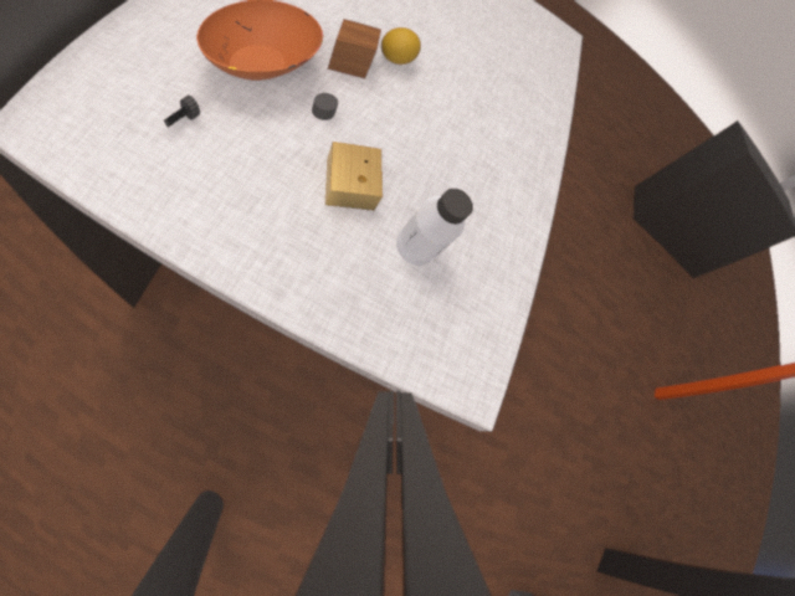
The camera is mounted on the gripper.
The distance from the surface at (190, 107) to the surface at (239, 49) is 132 mm.
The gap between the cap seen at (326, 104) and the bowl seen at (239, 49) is 40 mm.
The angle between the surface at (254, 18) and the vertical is 37 deg.
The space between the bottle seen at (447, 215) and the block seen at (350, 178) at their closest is 35 mm.
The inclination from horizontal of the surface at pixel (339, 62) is 90 deg.
